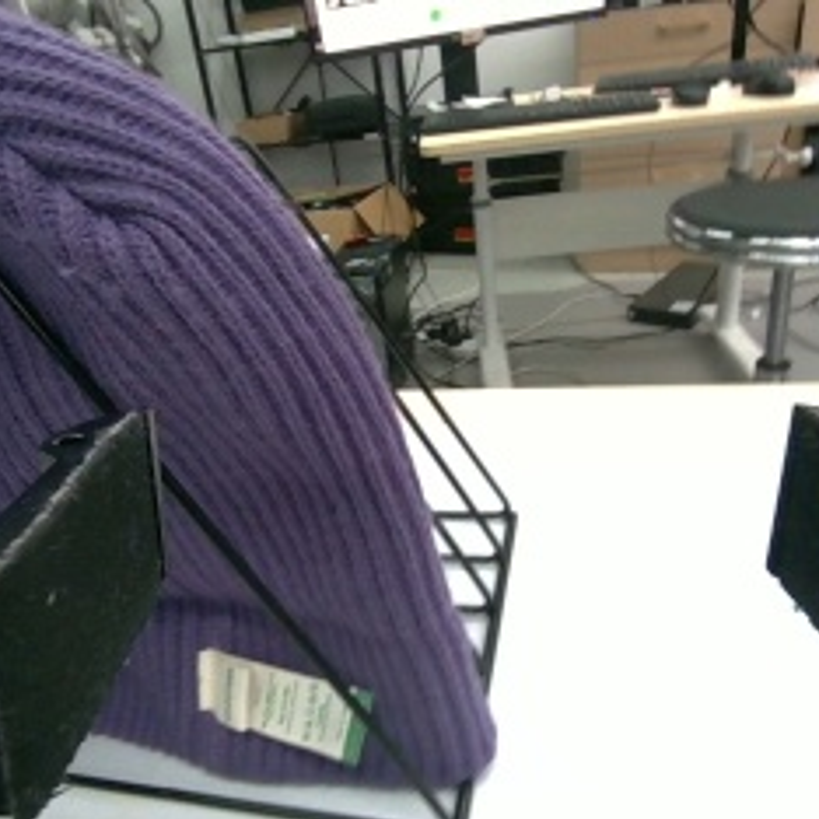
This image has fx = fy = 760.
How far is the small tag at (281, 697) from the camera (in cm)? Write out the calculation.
Physical span ≈ 2.1 cm
Endpoints: (269, 737), (289, 674)
Span in the image = √((289 - 269)² + (737 - 674)²) = 66 px
Distance = focal length · physical span / span in the image = 760 · 2.1 / 66 = 24.2 cm
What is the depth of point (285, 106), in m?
3.317
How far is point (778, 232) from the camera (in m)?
0.935
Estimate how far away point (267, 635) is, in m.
0.238
